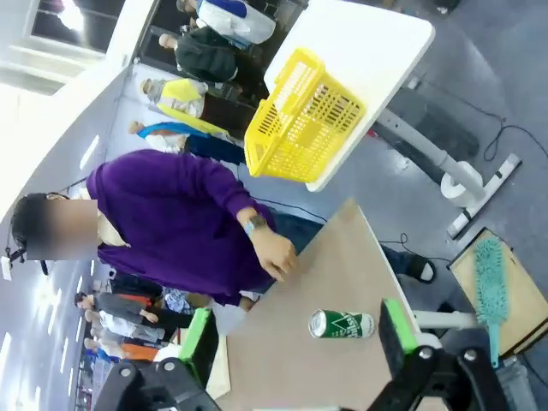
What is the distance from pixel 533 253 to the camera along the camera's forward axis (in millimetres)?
880

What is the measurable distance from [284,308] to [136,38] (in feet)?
16.013

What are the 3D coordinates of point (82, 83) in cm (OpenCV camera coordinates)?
(-280.2, -201.0, 389.5)

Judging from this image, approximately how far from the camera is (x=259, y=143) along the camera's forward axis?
93.2 cm

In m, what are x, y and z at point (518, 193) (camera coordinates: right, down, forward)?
(1.056, -0.087, 0.992)

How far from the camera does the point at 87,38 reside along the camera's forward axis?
375.9cm

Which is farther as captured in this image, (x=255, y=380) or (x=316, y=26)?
(x=316, y=26)

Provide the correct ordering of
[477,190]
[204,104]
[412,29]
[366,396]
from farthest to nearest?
[204,104] > [477,190] > [412,29] > [366,396]

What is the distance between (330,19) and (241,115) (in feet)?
6.573

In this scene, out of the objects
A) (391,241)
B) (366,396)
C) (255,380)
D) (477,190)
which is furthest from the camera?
(391,241)

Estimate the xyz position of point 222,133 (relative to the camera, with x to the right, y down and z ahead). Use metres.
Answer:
(-0.451, -0.844, 3.121)

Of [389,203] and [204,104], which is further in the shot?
[204,104]

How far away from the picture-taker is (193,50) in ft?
7.743

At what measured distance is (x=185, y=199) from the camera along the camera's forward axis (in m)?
0.885

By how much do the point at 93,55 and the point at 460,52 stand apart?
497.6 cm

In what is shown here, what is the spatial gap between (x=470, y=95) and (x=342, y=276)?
4.250 ft

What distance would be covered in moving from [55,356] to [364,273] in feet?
19.135

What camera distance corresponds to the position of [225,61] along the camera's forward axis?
8.065 feet

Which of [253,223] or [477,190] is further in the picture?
[477,190]

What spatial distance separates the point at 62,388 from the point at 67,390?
42.2 cm

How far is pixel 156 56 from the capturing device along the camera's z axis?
451.0 cm

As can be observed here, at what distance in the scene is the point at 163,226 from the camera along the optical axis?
86.6cm

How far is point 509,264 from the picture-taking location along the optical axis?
2.389 feet
